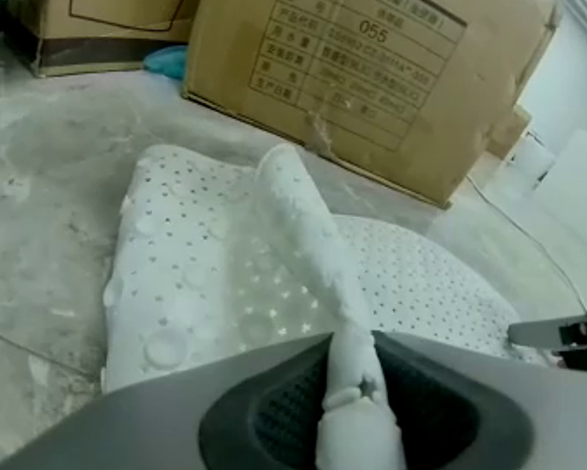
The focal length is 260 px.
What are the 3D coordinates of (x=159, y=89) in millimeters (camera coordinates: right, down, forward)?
(-268, -268, 455)

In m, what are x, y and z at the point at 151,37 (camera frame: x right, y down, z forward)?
(-0.342, -0.424, 0.484)

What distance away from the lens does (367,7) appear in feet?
0.95

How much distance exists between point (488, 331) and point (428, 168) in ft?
0.99

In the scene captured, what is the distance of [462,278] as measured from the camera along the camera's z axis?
29.9 centimetres

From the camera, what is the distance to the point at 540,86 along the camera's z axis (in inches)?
93.92

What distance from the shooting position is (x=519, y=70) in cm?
27.2

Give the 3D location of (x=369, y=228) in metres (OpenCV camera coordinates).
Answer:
(0.097, -0.008, 0.328)

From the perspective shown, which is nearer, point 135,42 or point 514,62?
point 514,62

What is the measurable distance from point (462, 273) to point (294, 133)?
358 mm

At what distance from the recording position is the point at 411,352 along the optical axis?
90 millimetres

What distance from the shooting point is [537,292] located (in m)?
0.34

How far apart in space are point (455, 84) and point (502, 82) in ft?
0.28

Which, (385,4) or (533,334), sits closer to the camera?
(533,334)

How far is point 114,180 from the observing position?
0.816 ft

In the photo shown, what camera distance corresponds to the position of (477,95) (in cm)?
31.9

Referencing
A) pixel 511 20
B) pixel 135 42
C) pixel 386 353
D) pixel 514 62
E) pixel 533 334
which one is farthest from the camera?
pixel 135 42

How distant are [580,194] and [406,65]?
65.95 inches

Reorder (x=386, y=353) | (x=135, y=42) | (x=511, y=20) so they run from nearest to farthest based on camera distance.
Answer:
(x=386, y=353) → (x=511, y=20) → (x=135, y=42)

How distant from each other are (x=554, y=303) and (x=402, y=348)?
0.50 m

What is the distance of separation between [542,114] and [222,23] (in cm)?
469.5

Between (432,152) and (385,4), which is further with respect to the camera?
(432,152)

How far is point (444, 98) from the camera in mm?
340
